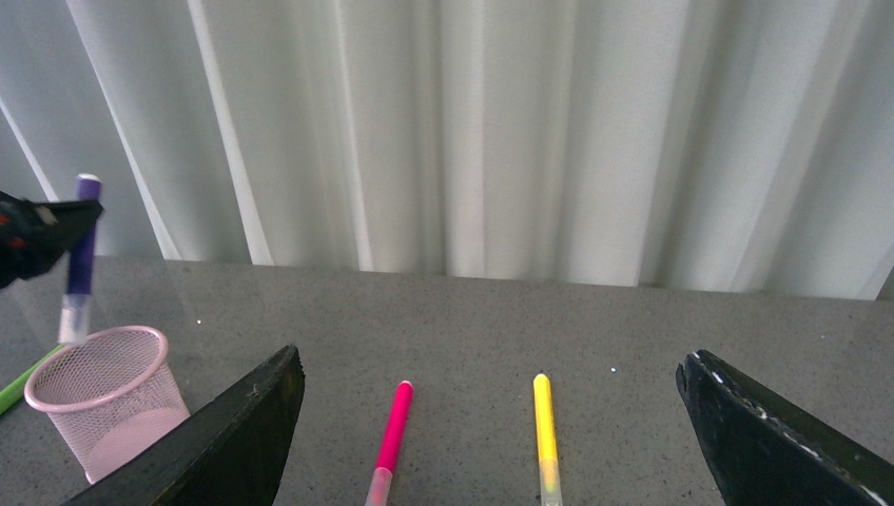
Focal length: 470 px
Drag the purple pen seen at (76, 299) horizontally toward the nearest side edge of the frame. Which of its sides is at the front, left or right?
A. right
B. left
B
Would someone who claims the purple pen seen at (76, 299) lies right of the image centre be mistaken?
A. no
B. yes
B
In this photo, which edge of the yellow marker seen at (547, 455) faces toward the pink pen seen at (386, 468): right or left?
A. left
B. right
A
If an outpainting tool extended the scene outward past the yellow marker seen at (547, 455), away from the pink pen seen at (386, 468), which border would grow, left or right?
A. left
B. right
B
